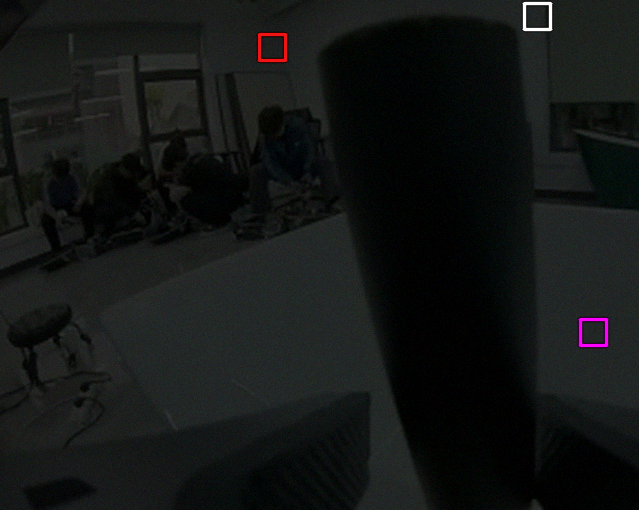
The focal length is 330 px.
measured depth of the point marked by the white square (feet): 7
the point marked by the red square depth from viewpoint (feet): 15
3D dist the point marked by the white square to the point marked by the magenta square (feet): 10
